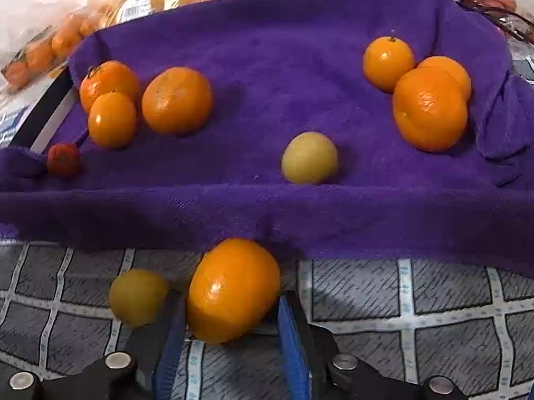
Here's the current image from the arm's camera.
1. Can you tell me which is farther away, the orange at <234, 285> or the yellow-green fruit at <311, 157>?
The yellow-green fruit.
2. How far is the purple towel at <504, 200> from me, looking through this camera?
3.4 inches.
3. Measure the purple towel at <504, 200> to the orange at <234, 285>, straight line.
4.1 inches.
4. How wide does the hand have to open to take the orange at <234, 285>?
1.6 inches.
